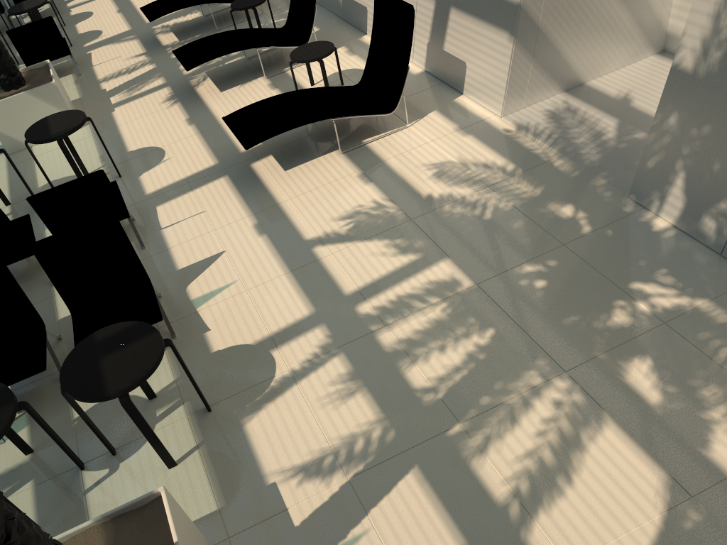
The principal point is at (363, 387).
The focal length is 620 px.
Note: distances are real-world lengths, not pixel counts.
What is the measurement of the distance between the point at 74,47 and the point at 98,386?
10.00 metres

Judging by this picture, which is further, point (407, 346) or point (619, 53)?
point (619, 53)

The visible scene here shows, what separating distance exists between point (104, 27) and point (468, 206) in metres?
9.61

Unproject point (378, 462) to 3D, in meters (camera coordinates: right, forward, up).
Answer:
(0.10, 3.99, -0.48)

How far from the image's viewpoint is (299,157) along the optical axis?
685cm

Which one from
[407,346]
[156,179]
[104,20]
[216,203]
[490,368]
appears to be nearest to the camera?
[490,368]

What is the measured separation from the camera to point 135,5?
12.1 meters

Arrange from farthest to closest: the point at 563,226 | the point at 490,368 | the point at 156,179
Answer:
1. the point at 156,179
2. the point at 563,226
3. the point at 490,368

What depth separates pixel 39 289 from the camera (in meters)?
6.05

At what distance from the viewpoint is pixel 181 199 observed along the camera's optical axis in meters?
6.72

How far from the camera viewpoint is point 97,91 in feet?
30.6

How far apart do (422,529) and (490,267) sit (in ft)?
7.87

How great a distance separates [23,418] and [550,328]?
4.11 metres

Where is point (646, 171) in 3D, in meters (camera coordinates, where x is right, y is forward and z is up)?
(2.32, 5.07, 1.77)

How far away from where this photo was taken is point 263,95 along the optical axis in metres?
8.13

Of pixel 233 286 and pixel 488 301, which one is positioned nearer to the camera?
pixel 488 301

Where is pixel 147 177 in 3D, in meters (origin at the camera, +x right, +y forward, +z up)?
(-2.51, 7.19, 2.44)

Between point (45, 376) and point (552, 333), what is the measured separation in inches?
161

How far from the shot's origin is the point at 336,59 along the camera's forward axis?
25.2 feet

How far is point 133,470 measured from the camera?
14.2 ft

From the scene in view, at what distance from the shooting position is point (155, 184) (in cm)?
705

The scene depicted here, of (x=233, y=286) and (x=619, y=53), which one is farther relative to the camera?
(x=619, y=53)

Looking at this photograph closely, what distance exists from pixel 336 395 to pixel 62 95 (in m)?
6.60
